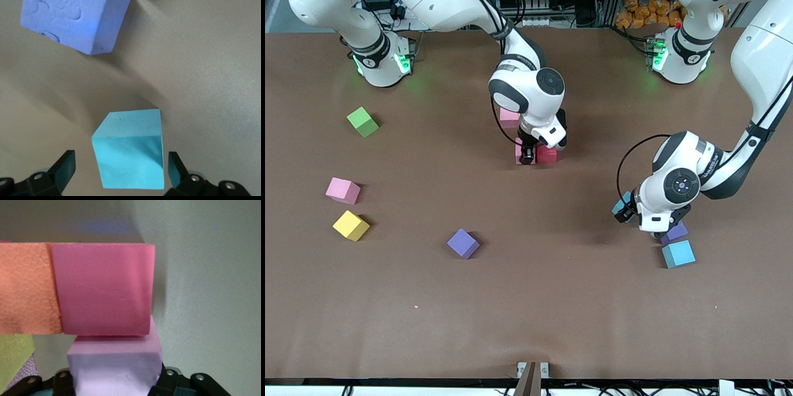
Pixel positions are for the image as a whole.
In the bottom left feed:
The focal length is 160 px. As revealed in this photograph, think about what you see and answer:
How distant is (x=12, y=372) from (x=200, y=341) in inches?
7.61

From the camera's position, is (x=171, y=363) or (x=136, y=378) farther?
(x=171, y=363)

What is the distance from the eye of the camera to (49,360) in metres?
0.188

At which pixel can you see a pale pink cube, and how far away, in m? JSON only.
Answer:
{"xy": [116, 367], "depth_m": 0.107}

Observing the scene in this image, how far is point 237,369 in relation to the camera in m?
0.195

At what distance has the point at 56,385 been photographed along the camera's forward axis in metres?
0.097

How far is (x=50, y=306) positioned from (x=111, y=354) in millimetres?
50

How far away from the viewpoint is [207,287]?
6.30 inches

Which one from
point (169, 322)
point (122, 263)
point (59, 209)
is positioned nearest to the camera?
point (122, 263)

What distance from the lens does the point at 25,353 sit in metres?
0.164

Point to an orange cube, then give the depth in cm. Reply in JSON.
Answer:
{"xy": [26, 290], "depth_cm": 9.5}

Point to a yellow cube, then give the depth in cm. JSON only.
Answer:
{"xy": [14, 355], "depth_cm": 14.5}

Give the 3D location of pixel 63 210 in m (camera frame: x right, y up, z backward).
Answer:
(-0.060, 0.077, -0.137)

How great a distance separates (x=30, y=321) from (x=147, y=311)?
76 millimetres

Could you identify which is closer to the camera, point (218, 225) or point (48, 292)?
point (48, 292)

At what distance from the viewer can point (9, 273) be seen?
91mm

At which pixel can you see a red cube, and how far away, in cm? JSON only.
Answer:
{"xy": [102, 290], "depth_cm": 9.7}

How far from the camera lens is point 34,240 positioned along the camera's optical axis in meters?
0.145

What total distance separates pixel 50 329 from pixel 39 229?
0.096m

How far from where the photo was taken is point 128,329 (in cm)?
10.6

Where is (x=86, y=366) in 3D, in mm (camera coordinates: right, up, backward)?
(-31, -46, -107)
